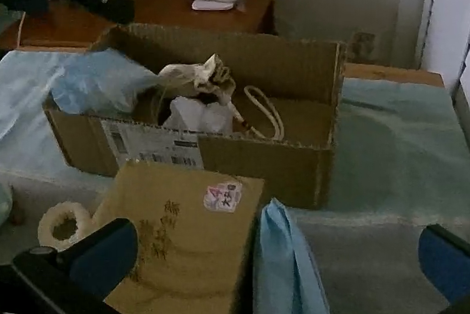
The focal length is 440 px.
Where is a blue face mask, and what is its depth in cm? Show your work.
Position in the image: (289, 308)
Edge pixels: (254, 273), (317, 270)
Size in the image = sqrt((317 - 254)**2 + (273 - 270)**2) = 63 px
True size ~ 3.4 cm
Depth = focal length * true size / size in the image = 440 * 3.4 / 63 = 23.7 cm
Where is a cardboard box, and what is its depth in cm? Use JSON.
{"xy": [302, 75], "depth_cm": 40.5}
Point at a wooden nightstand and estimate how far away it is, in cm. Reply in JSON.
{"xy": [67, 27], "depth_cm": 71.5}
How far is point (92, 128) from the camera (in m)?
0.310
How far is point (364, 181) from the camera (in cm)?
34.4
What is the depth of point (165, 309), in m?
0.193
